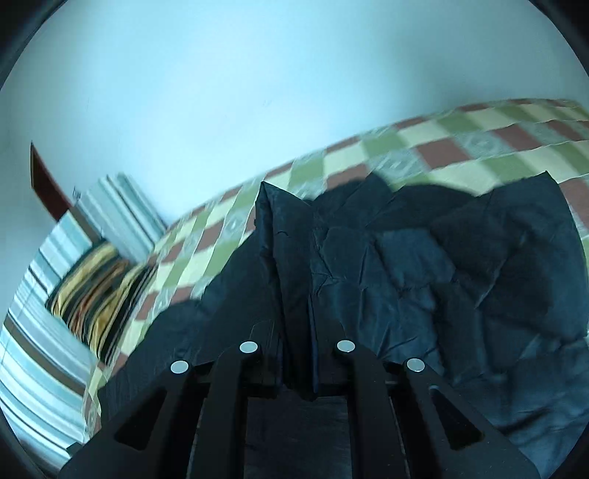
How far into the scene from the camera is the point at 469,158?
30.0cm

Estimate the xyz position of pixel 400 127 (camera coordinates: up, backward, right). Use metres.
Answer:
(0.305, -0.483, 0.262)

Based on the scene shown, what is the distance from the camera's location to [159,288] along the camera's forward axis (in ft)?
1.926

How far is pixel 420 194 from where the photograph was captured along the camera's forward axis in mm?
279

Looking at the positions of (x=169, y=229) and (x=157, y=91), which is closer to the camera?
(x=157, y=91)

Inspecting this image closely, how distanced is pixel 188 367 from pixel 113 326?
2.585 ft

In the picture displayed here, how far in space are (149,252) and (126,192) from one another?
311 millimetres

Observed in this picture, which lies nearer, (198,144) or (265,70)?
(265,70)

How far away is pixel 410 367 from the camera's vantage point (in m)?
0.063

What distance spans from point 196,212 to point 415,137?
2.592 feet

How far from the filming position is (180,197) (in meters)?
0.843

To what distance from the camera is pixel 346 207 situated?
0.336 metres

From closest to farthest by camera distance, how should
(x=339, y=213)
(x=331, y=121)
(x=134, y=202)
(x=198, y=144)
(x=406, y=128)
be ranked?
1. (x=339, y=213)
2. (x=406, y=128)
3. (x=331, y=121)
4. (x=198, y=144)
5. (x=134, y=202)

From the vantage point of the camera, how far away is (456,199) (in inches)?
9.43

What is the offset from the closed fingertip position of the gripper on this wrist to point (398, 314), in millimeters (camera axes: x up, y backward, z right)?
(-27, -60, 92)

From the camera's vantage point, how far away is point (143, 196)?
870 mm

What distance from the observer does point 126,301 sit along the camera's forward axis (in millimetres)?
621

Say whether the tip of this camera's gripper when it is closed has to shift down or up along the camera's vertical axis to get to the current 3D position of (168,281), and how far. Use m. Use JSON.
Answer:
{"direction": "down", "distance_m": 0.065}

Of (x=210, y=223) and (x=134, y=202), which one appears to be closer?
(x=210, y=223)

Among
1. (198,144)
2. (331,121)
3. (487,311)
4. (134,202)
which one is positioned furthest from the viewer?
(134,202)

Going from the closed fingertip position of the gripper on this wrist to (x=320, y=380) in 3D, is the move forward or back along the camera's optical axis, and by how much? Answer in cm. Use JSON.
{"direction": "back", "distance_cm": 6.5}

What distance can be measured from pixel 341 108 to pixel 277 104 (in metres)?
0.178

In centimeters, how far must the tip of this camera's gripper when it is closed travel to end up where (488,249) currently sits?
19.7

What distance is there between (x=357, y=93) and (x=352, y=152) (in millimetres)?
181

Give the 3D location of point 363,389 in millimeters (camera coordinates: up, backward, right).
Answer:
(-42, -56, 20)

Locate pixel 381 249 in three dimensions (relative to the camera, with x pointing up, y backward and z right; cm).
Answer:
(-0.3, -23.1, 8.8)

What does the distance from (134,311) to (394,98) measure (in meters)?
1.021
